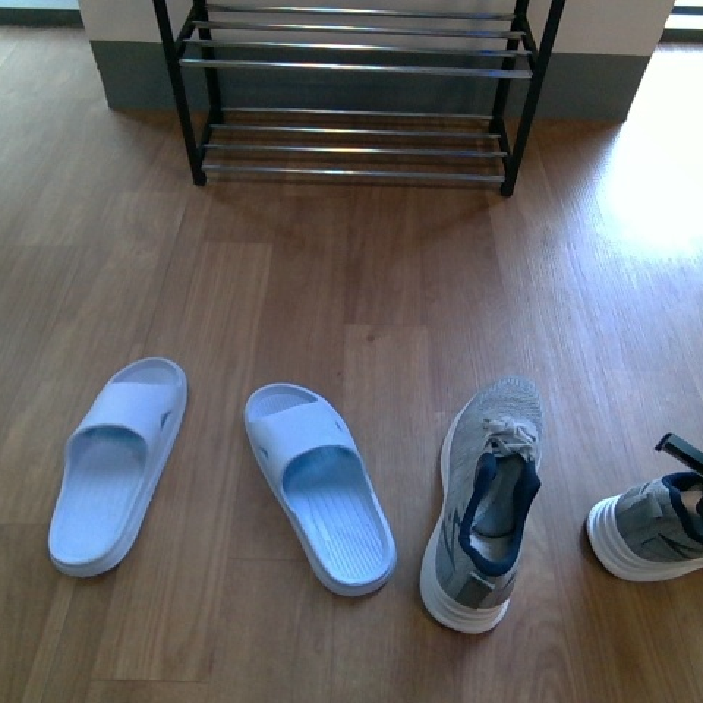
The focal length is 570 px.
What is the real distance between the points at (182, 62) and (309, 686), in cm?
78.8
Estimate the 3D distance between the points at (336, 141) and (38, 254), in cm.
53.1
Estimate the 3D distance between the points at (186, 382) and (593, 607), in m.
0.492
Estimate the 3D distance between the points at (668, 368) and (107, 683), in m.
0.713
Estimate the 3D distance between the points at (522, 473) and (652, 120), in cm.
88.7
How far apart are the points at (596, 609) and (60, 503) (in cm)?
53.7
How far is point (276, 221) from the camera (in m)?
0.854
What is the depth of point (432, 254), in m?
0.838
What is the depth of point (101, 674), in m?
0.500
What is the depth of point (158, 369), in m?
0.677
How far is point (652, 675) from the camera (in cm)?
51.1
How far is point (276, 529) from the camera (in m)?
0.580
